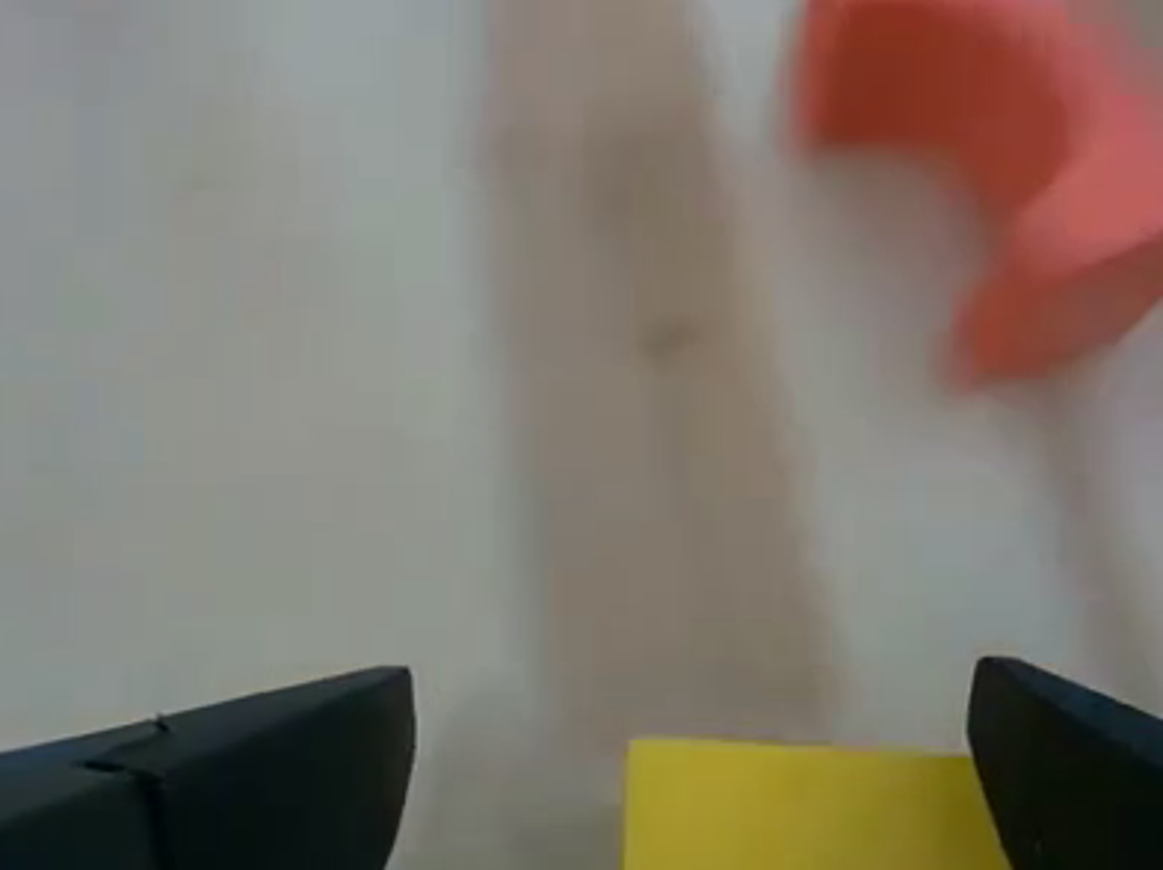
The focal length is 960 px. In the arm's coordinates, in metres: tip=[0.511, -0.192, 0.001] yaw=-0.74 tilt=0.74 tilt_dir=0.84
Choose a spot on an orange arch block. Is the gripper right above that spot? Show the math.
Orange arch block: pixel (1010, 164)
Where the gripper would land: (693, 708)
Error right in the picture ~ 0.044 m
Error up in the picture ~ 0.070 m
Picture right, in the arm's axes = (cos(yaw), sin(yaw)) = (cos(-0.74), sin(-0.74)) = (0.738, -0.674)
Picture up, in the arm's axes = (-sin(yaw), cos(yaw)) = (0.674, 0.738)
Move = error right * picture right + error up * picture up = 0.044 * (0.738, -0.674) + 0.070 * (0.674, 0.738) = (0.080, 0.022) m
Goal = tip + move = (0.511, -0.192) + (0.080, 0.022) = (0.591, -0.170) m
Length of the move = sqrt(0.080**2 + 0.022**2) = 0.083 m
Lined up (within 0.02 m)? 0.083 >= 0.02, so no
